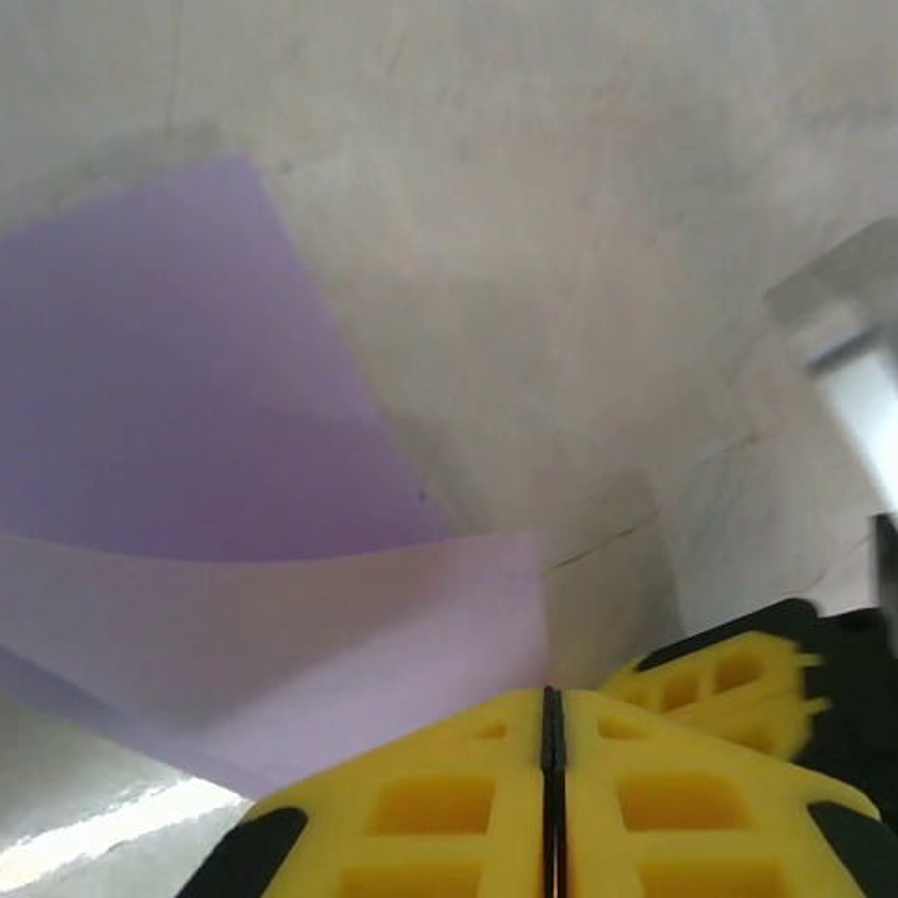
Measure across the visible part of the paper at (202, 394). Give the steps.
Physical size ~ 5.5 cm
Edges: (202, 165), (202, 560)
Apparent size = 560 - 165 = 395 px
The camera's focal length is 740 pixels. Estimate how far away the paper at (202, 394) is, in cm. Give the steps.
Depth = focal length * physical size / apparent size = 740 * 5.5 / 395 = 10.3 cm
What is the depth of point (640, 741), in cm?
7.4
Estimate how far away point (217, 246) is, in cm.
10.2
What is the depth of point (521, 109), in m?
0.131
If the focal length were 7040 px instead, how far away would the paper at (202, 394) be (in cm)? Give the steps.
Depth = focal length * physical size / apparent size = 7040 * 5.5 / 395 = 98.0 cm
